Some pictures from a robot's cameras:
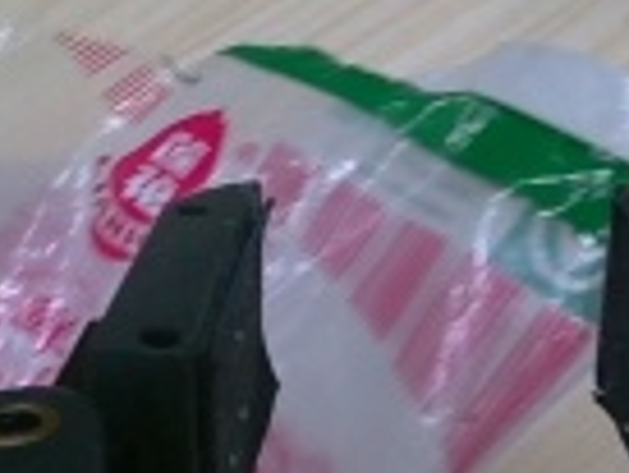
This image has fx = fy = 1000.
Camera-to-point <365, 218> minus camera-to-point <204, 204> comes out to 45 mm.
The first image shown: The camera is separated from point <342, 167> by 152 mm.
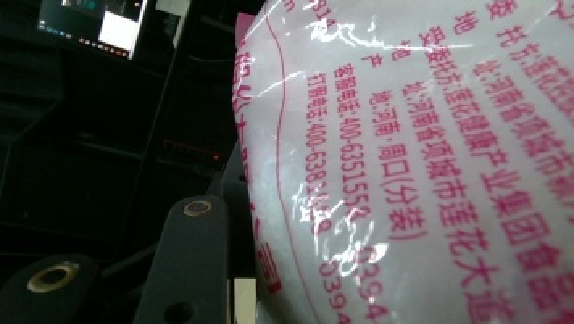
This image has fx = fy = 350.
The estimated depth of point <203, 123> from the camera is 1811 mm.
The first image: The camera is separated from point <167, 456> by 79 mm.
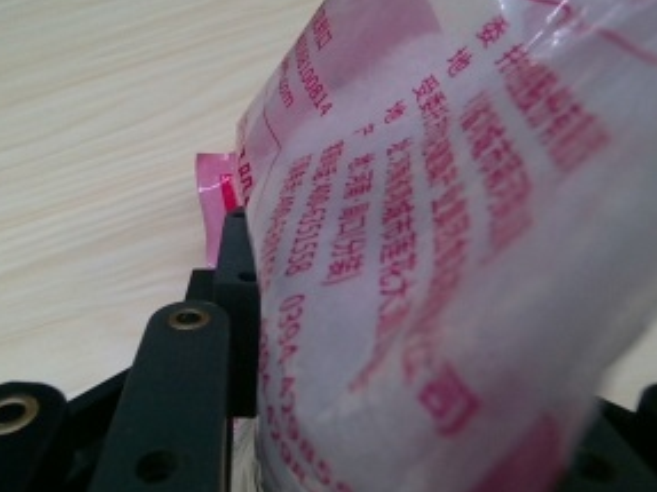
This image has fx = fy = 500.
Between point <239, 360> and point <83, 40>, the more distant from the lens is point <83, 40>.
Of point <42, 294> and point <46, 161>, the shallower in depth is point <42, 294>.
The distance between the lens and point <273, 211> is 99 mm.
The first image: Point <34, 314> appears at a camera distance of 156 mm.
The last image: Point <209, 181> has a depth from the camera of 171 mm.
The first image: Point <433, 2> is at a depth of 260 mm.
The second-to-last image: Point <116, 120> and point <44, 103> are 461 mm apart.
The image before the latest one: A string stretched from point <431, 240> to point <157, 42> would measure 1775 mm.
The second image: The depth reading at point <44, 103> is 1968 mm.
